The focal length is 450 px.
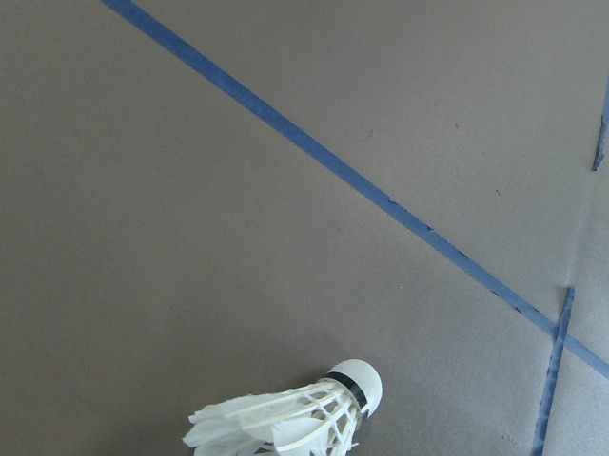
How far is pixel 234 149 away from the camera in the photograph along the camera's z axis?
0.23 metres

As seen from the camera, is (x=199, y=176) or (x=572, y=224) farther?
(x=572, y=224)

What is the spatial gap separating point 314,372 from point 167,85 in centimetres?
16.1

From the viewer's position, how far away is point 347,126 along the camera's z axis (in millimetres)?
266

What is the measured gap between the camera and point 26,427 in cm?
16.8

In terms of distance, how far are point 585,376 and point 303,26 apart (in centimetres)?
31.6

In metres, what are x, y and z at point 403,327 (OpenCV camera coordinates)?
(0.058, 0.053, 0.259)

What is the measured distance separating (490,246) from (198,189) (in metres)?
0.20

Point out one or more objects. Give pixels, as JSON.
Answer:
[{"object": "shuttlecock", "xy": [295, 418]}]

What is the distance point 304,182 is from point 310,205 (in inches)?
0.51

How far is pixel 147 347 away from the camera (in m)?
0.19

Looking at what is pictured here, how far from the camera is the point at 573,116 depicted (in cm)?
38.3

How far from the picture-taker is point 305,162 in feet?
0.81

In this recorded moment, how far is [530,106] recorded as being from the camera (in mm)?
356

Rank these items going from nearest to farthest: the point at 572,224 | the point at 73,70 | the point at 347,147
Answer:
the point at 73,70 < the point at 347,147 < the point at 572,224

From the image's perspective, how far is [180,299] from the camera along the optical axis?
20.3 cm

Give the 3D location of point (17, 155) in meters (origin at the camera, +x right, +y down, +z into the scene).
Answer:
(-0.118, -0.033, 0.183)

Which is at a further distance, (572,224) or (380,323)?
(572,224)
